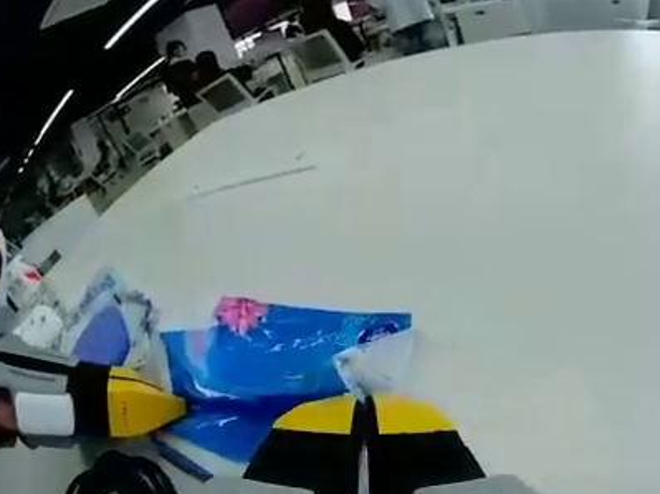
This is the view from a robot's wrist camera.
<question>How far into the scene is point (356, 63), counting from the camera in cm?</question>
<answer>Roughly 232.7cm from the viewpoint.</answer>
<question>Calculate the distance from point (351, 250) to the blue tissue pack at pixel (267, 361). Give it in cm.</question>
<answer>roughly 9.8cm</answer>
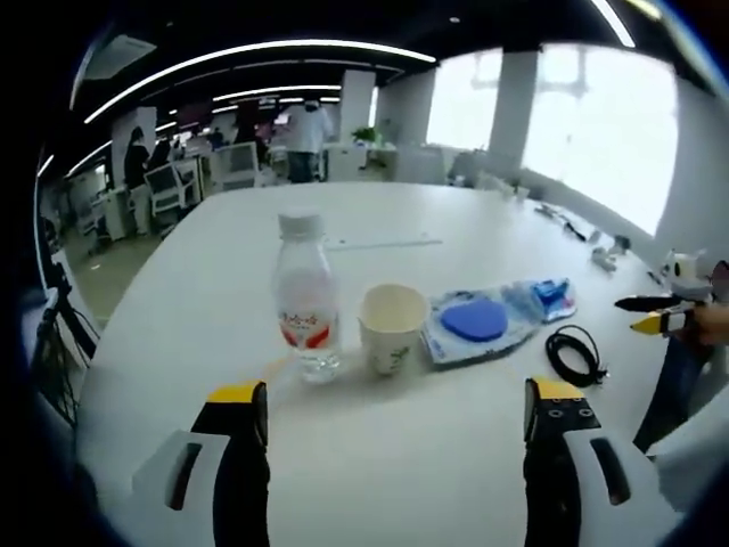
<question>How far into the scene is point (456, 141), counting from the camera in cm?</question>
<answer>Roughly 328.5cm from the viewpoint.</answer>
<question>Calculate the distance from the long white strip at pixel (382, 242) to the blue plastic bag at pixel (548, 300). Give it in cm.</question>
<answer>roughly 36.3cm</answer>
